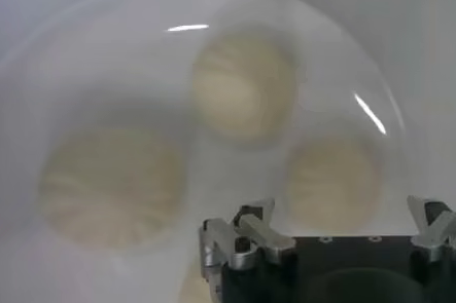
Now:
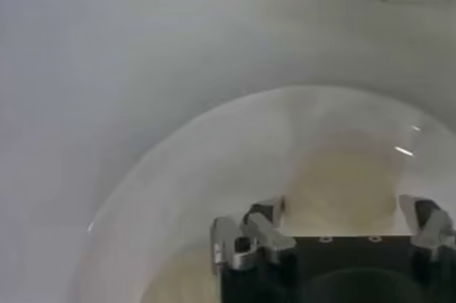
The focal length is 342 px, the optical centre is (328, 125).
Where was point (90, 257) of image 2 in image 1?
out of view
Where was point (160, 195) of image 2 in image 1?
[56, 75]
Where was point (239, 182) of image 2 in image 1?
[142, 65]
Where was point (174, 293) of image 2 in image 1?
[77, 175]
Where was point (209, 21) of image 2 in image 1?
out of view
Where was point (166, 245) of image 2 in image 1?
[65, 127]
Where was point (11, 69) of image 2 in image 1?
out of view
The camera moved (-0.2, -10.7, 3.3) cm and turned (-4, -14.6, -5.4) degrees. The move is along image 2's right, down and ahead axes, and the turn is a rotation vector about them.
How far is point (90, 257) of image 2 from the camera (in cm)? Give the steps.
Match in image 1: out of view, so can't triangulate
Depth ≈ 21.0 cm
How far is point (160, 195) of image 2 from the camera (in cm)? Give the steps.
Match in image 1: (56, 75)
Lens distortion: small
Corrected for the turn = (56, 75) rotated by (4, 14.6, 5.4) degrees = (180, 41)
Shift in y = 41 - 195 = -154 px
Pixels from centre = 41 - 125 = -84 px
Depth = (focal length · move down - pixels from centre · move ahead) / shift = (342 · (-10.7) - (-84) · 3.3) / (-154) = (-3659.4 - (-277.2)) / (-154) = -3382.2 / (-154) = 22.0 cm
